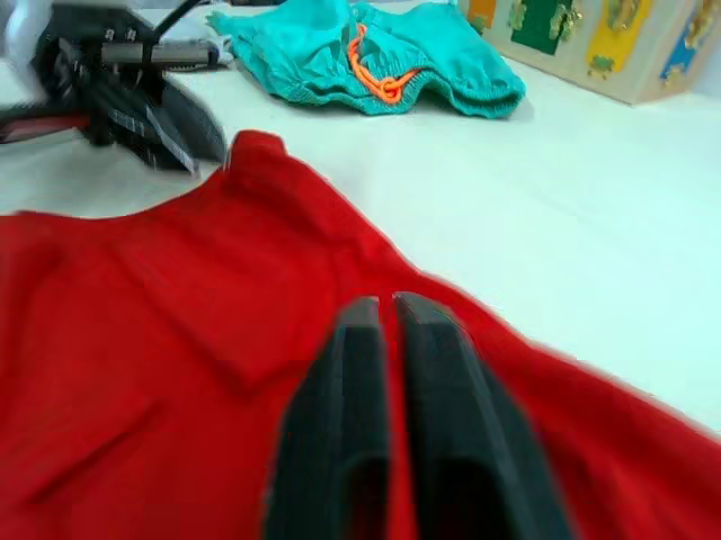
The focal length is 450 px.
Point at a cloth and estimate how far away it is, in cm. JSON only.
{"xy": [291, 47], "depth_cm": 41.5}
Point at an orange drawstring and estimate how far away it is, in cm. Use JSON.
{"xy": [386, 89], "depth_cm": 41.7}
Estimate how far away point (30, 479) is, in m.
0.14
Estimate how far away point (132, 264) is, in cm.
21.6
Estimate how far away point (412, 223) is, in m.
0.28
